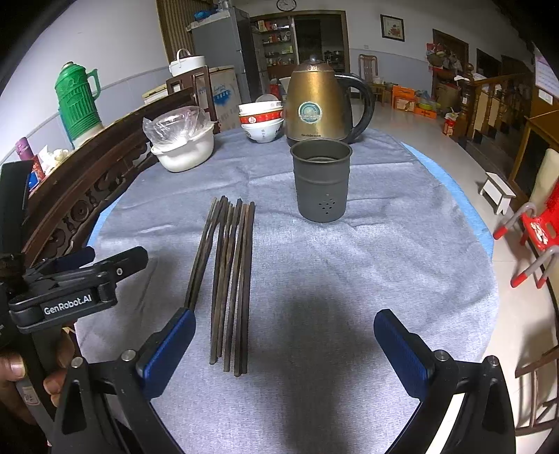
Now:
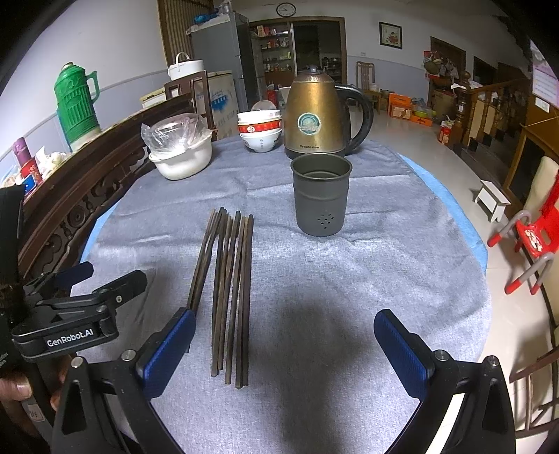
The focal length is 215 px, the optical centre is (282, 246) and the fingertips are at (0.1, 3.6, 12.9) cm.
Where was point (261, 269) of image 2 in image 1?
[262, 256]
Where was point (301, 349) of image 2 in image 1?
[303, 336]
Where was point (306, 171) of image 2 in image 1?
[307, 157]
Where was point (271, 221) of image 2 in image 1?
[273, 208]
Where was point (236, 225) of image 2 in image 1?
[237, 212]
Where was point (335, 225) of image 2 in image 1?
[337, 210]
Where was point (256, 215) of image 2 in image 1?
[258, 203]
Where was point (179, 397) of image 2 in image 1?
[178, 386]
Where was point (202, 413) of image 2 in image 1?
[201, 402]
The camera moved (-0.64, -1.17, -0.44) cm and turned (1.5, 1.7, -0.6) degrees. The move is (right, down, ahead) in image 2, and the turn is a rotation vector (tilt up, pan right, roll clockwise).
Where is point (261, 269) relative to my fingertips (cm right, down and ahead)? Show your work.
Match in image 1: (262, 256)
Lens distortion: small
Corrected for the turn = (262, 256) rotated by (-1.5, -1.7, 0.6) degrees = (255, 261)
Shift in y = 261 − 269 = -8 px, too small to triangulate
Estimated depth ≈ 28.5 cm
Right of the camera ≈ -2.9 cm
Down from the camera ≈ 3.2 cm
Offset = (right, down, depth) − fingertips = (-2.9, 3.2, 28.5) − (0.1, 3.6, 12.9) = (-3.0, -0.4, 15.6) cm
Would closing now pinch that exact spot? no
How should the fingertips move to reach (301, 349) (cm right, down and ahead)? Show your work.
Match in image 1: (303, 336)
Lens distortion: small
Corrected for the turn = (303, 336) rotated by (-1.5, -1.7, 0.6) degrees = (296, 343)
Shift in y = 343 − 349 = -6 px, too small to triangulate
Estimated depth ≈ 21.0 cm
Right of the camera ≈ 2.0 cm
Down from the camera ≈ 11.0 cm
Offset = (right, down, depth) − fingertips = (2.0, 11.0, 21.0) − (0.1, 3.6, 12.9) = (1.9, 7.4, 8.1) cm
Would closing now pinch that exact spot? no
